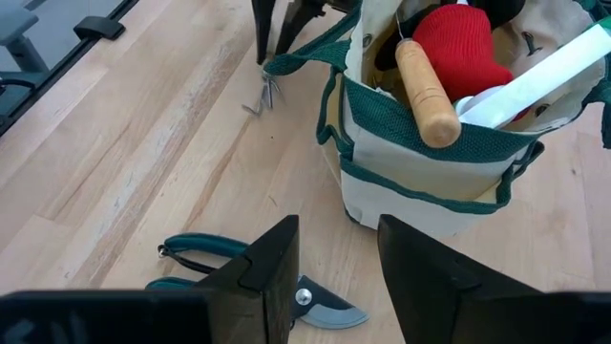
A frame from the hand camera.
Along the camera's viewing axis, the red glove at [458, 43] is 7.4 in out.
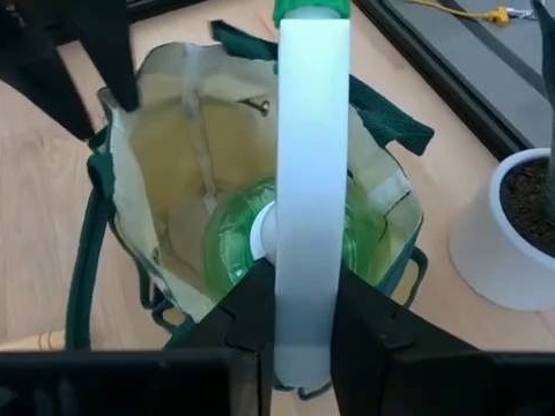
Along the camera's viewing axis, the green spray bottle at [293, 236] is 3.2 in out.
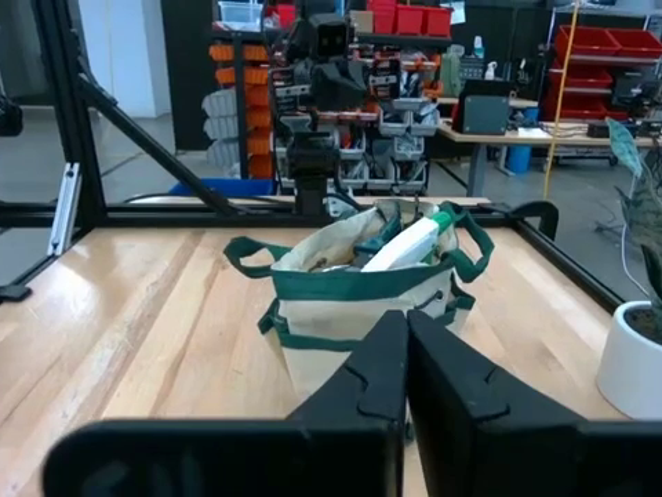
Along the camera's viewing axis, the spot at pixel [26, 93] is 187.3 in out.
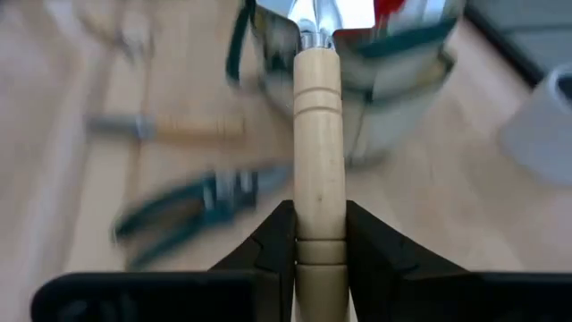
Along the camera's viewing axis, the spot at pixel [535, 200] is 11.2 in out.
